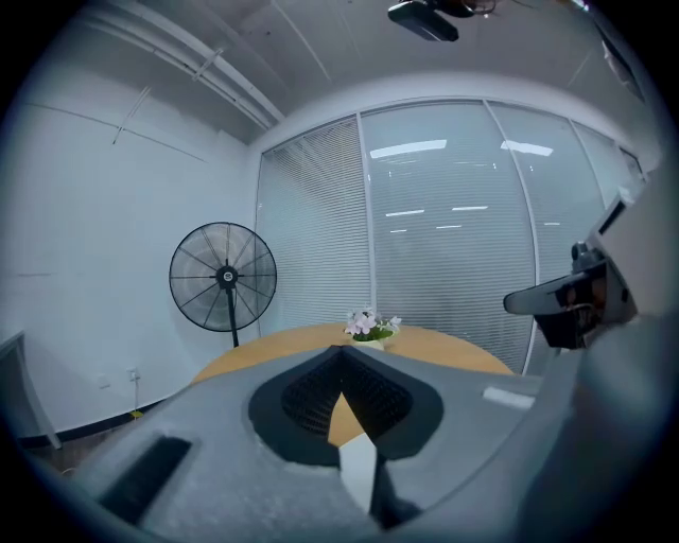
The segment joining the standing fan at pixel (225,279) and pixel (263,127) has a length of 70.0in.
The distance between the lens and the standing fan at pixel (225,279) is 39.5in.
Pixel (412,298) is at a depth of 36.9in.
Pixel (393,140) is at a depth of 38.4in.
